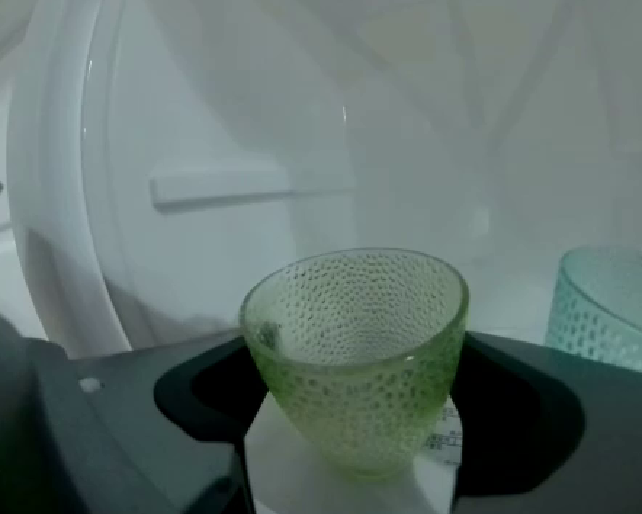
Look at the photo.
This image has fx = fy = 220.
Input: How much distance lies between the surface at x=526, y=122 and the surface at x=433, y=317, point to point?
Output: 14 cm
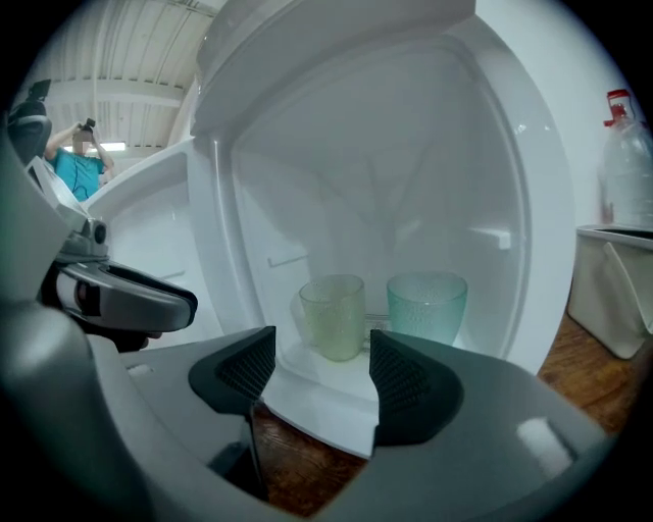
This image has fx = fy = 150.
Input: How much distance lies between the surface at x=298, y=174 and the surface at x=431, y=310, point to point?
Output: 26 cm
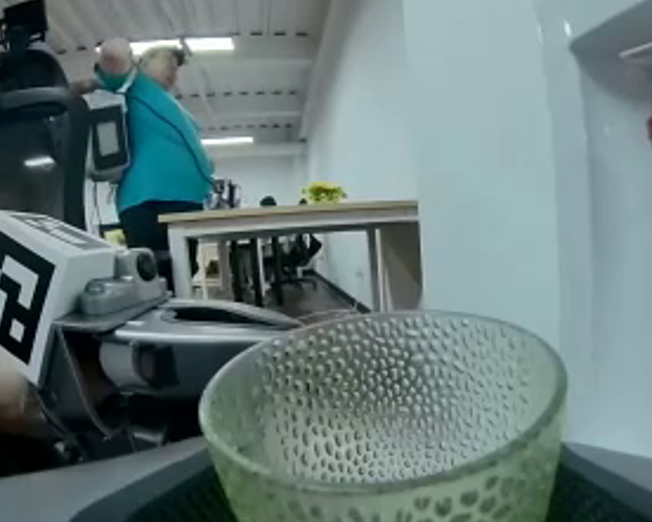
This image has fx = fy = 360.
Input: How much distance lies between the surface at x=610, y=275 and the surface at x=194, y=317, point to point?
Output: 27 cm
